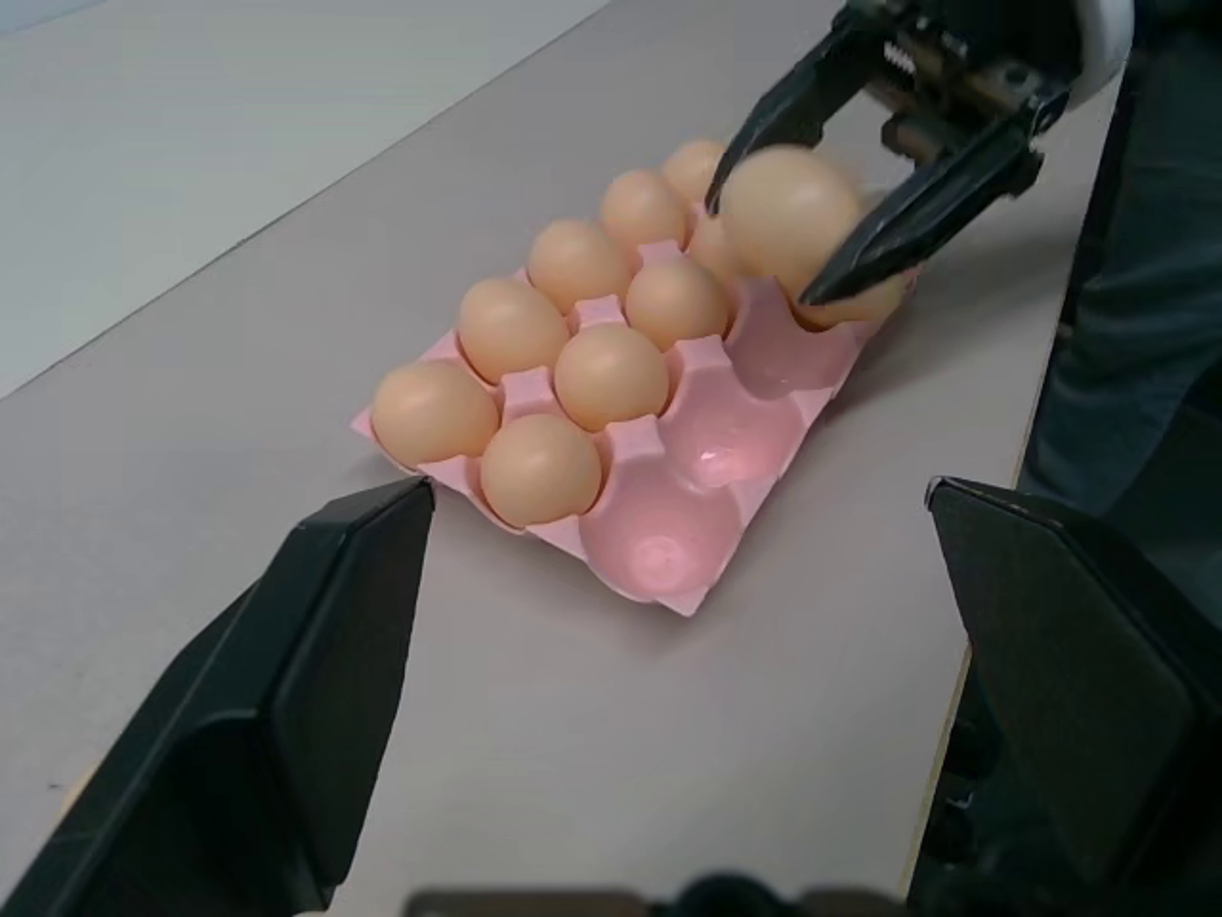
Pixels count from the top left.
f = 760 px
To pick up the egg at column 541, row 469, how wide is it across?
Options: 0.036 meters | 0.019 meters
0.036 meters
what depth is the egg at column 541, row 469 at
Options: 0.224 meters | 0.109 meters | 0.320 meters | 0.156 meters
0.224 meters
